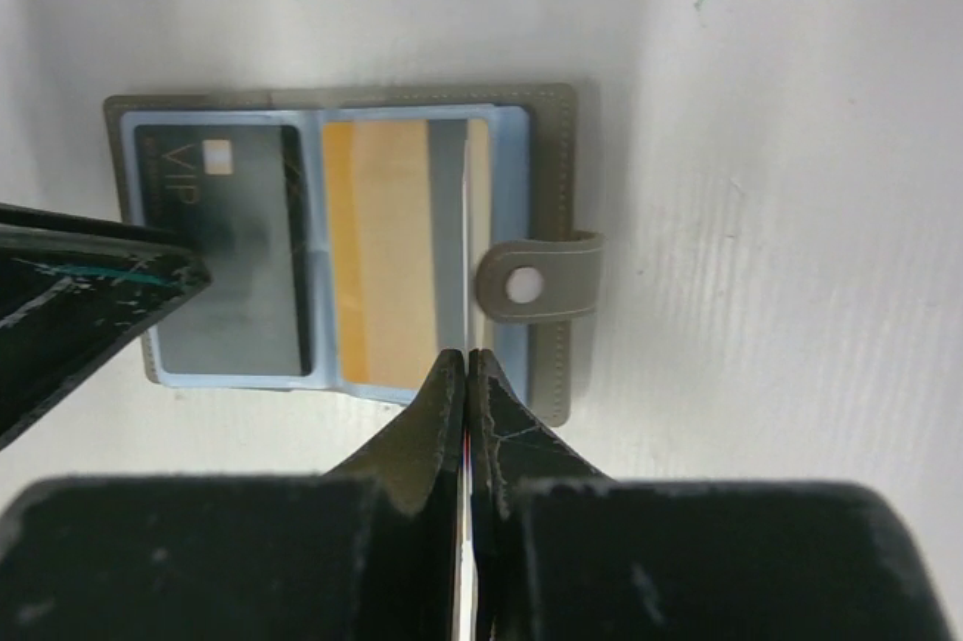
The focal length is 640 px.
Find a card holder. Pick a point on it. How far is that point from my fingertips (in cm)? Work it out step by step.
Where the fingertips would meet: at (466, 361), depth ≈ 15.0 cm
Card holder: at (369, 202), depth ≈ 20.0 cm
Forward = object depth - fingertip depth = 20.0 - 15.0 = 5.0 cm
Right of the fingertips ≈ -3.1 cm
Down from the fingertips ≈ -4.4 cm
Straight-line distance = sqrt(forward^2 + right^2 + down^2) = sqrt(5.0^2 + (-3.1)^2 + (-4.4)^2) = 7.3 cm
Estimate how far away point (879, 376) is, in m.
0.19
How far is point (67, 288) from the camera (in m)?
0.17
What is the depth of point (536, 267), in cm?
17.5
